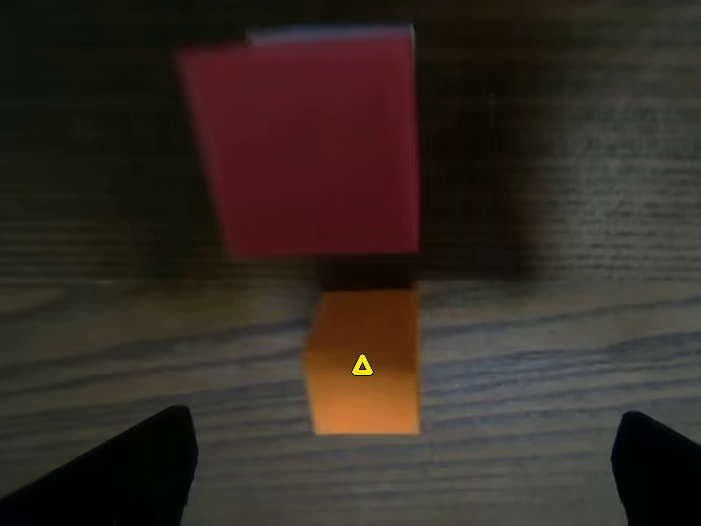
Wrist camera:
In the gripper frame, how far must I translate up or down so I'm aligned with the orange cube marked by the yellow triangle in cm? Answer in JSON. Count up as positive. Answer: {"up_cm": 0.9}
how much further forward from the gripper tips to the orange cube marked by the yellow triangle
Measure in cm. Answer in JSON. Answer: {"answer_cm": 1.2}
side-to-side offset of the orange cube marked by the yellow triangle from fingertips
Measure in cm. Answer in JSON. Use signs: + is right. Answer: {"right_cm": -0.9}
